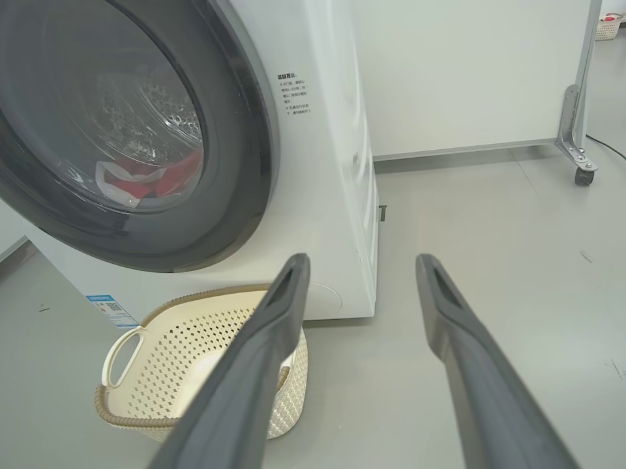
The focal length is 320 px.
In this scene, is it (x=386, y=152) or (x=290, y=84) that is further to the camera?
(x=386, y=152)

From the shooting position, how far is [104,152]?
46.7 cm

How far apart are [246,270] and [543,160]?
789 millimetres

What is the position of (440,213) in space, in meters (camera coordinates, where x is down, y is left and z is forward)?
(-0.046, -0.286, 0.699)

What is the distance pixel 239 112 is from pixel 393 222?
0.485 metres

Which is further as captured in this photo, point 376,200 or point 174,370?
point 376,200

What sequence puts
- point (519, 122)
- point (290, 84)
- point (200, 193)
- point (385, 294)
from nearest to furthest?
point (290, 84)
point (200, 193)
point (385, 294)
point (519, 122)

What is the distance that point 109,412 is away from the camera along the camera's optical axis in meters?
0.377

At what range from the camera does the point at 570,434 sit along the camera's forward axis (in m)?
0.328

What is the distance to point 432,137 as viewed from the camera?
0.805 m

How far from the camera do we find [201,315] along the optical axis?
523mm

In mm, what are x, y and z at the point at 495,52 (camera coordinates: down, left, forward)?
(-409, -407, 671)

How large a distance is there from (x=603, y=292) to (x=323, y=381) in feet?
1.480

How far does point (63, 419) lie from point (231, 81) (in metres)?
0.587

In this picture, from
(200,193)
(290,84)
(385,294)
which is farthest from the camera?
(385,294)

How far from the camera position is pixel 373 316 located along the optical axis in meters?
0.532

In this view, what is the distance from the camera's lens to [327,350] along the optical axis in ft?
1.656

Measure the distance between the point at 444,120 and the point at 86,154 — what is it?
0.728 meters

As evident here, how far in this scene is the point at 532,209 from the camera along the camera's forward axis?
0.636m

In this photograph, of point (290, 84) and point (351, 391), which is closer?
point (290, 84)

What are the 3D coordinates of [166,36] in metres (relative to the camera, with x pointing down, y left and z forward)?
(-0.176, 0.130, 0.295)

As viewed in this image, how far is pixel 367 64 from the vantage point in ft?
2.396

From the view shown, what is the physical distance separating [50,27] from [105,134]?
13.0 cm
